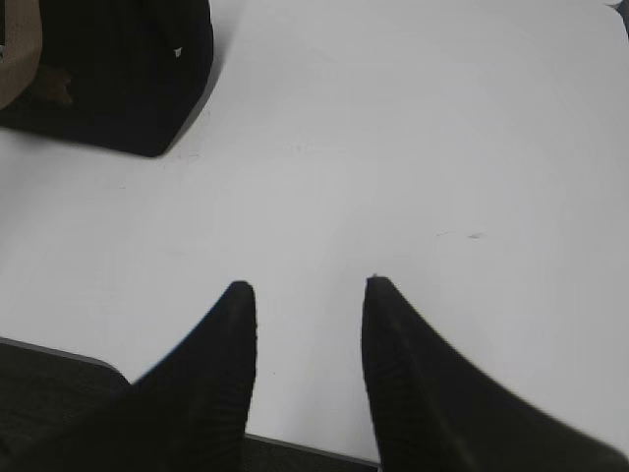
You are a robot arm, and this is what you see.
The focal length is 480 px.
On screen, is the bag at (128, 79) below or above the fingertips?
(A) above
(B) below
(A) above
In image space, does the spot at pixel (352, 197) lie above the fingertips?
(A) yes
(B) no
(A) yes
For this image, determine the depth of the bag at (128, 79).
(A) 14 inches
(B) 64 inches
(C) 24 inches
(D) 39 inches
(A) 14 inches
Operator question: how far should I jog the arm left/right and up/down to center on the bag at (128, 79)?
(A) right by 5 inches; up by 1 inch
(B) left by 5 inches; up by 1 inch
(B) left by 5 inches; up by 1 inch
